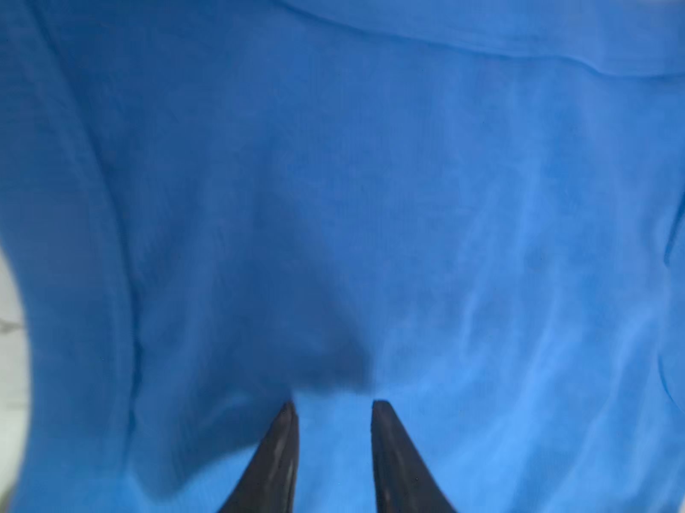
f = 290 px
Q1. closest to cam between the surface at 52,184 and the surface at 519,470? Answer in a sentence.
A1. The nearer to the camera, of the surface at 52,184 and the surface at 519,470, is the surface at 52,184.

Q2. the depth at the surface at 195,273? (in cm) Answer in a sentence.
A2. In this image, the depth of the surface at 195,273 is roughly 8.3 centimetres.

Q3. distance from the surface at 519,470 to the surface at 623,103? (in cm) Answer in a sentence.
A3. As the crow flies, the surface at 519,470 to the surface at 623,103 is 15.6 centimetres.

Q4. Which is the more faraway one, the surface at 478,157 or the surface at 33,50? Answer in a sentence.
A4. Of the surface at 478,157 and the surface at 33,50, the one farther from the camera is the surface at 478,157.

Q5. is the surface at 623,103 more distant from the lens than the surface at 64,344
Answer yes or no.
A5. yes

